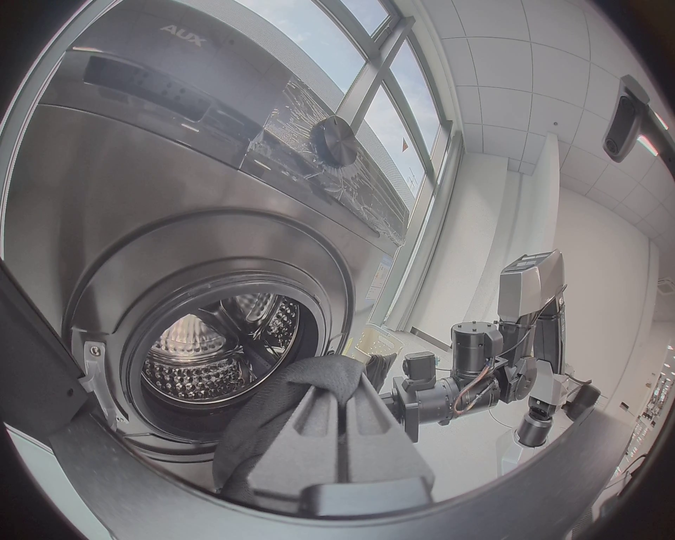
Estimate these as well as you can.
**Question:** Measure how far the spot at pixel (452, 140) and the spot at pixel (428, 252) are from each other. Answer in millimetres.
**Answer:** 1708 mm

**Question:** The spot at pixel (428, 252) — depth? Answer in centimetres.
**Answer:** 204.3 cm

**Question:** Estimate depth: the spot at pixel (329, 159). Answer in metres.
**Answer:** 0.185 m

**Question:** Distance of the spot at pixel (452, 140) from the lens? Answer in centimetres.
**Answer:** 196.9 cm

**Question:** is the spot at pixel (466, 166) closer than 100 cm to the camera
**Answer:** No

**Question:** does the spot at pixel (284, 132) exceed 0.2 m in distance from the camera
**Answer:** No

